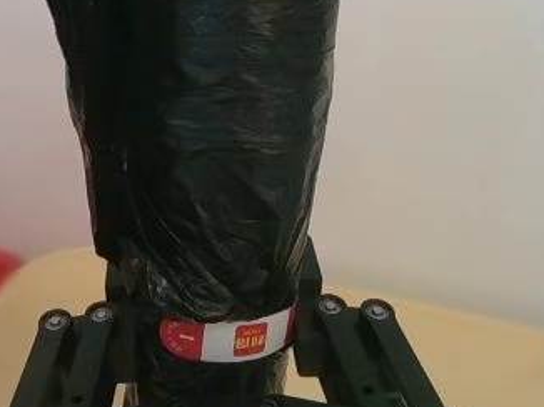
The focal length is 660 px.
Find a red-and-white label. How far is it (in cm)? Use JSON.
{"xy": [226, 337], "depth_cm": 13.1}
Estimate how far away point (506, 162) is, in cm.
38.7
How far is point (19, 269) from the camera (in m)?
0.344
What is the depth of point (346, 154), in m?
0.399
